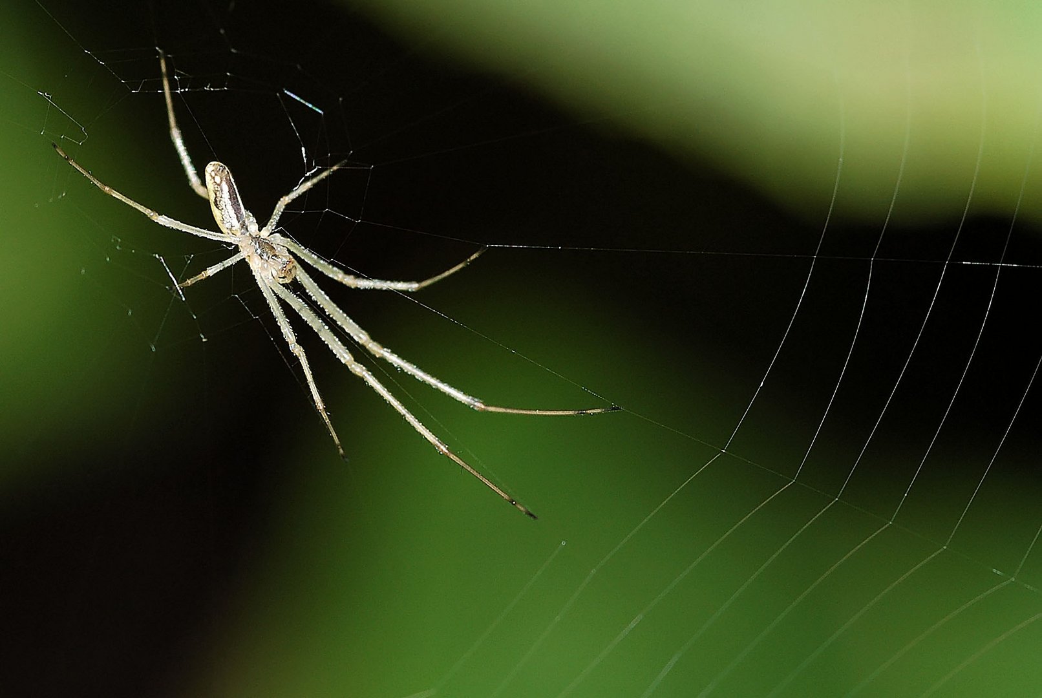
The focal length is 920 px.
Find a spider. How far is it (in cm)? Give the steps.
Pixel: (289, 269)
Opposite edges: (51, 144), (534, 515)
Size in the image = √((534 - 51)² + (515 - 144)²) = 609 px
Real size ≈ 3.9 cm
Depth = focal length × real size / size in the image = 920 × 3.9 / 609 = 5.9 cm
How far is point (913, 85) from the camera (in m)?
0.037
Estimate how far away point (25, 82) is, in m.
0.048
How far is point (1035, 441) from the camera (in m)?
0.044
